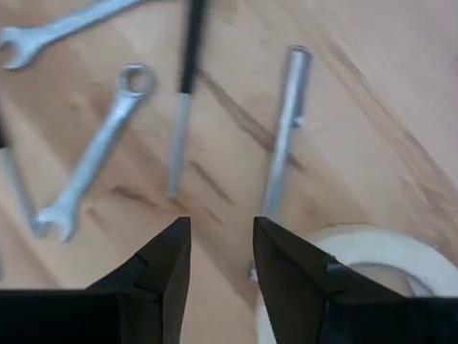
In its own frame, the gripper should go toward the tape roll @ (382,263) by 87 mm to the right and 43 mm down.
In the pointing direction, the distance still to close between the jaws and the tape roll @ (382,263) is 37 mm.
